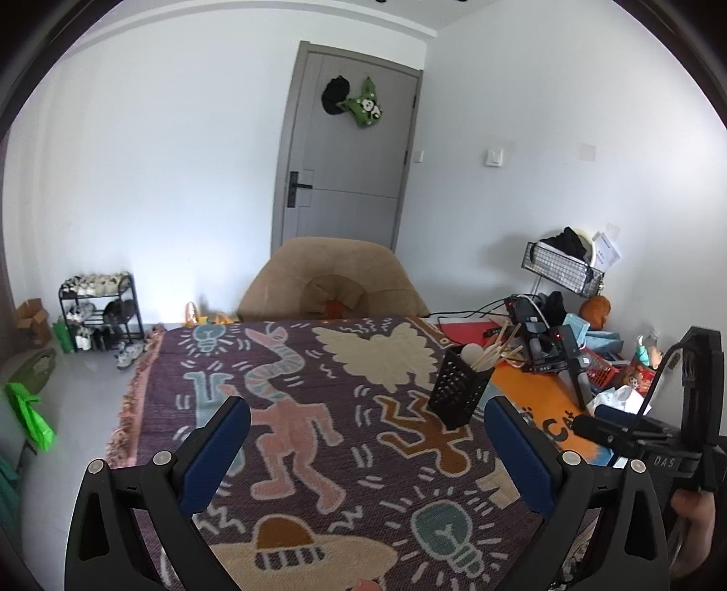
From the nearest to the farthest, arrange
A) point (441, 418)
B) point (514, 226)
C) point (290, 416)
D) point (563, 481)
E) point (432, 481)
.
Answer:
1. point (563, 481)
2. point (432, 481)
3. point (290, 416)
4. point (441, 418)
5. point (514, 226)

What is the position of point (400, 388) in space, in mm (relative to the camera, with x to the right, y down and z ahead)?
(65, 134, 504)

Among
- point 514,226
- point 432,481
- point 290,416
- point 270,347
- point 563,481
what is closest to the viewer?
point 563,481

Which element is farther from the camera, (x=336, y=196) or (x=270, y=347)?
(x=336, y=196)

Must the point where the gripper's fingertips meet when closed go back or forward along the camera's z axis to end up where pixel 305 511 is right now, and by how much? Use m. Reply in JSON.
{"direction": "forward", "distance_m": 0.135}

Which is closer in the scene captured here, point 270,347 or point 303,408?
point 303,408

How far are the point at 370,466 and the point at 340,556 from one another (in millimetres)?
140

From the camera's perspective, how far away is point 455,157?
4.188 ft

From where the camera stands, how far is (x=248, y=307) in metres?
0.78

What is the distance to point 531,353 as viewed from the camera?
613 mm

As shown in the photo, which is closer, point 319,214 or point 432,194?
point 432,194

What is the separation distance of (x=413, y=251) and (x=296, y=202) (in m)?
0.81

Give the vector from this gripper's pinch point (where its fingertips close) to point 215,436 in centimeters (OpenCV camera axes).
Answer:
(-5.3, 0.8, -4.9)

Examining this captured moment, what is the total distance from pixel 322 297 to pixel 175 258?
51.28 inches

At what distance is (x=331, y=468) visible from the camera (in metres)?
0.33

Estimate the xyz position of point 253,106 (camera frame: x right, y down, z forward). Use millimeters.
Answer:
(-665, -1244, 1216)

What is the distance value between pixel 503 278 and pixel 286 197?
131.8 centimetres

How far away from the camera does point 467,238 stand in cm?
127.1

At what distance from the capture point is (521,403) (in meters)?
0.50

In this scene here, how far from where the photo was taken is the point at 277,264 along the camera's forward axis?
0.80 metres

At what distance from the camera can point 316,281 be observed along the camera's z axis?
83.9 cm

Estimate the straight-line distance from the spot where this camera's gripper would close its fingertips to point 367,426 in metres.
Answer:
0.31

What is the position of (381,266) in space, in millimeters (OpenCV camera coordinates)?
(50, -154, 860)

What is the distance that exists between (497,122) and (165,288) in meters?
2.16

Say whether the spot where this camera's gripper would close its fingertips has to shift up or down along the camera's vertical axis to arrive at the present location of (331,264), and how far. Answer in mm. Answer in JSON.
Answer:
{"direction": "up", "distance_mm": 194}

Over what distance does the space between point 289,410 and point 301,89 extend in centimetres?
176.0

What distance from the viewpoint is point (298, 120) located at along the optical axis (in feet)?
4.45
